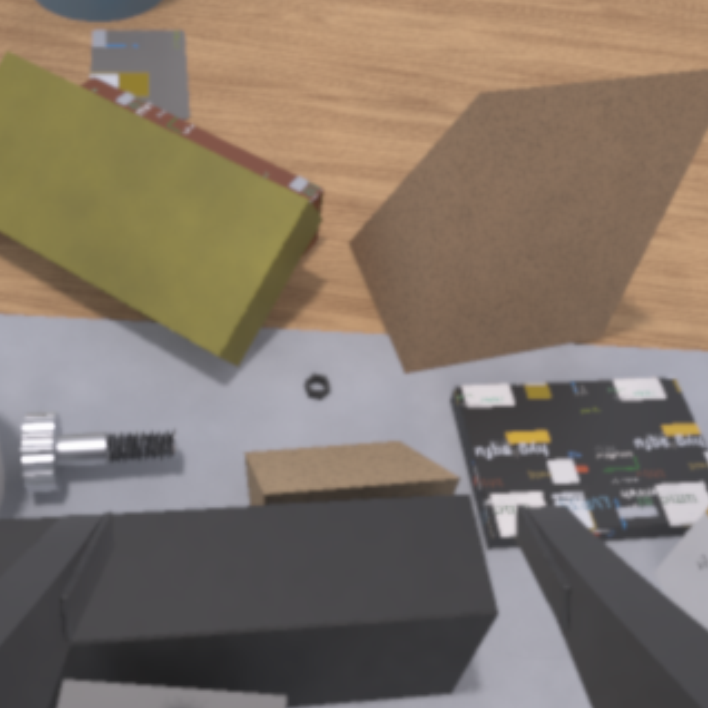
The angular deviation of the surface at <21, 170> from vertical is 57 deg.
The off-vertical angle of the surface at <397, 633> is 0 deg.
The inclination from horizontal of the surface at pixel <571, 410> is 0 deg.
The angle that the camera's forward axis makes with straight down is 39 deg.
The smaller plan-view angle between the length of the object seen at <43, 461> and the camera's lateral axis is 9 deg.
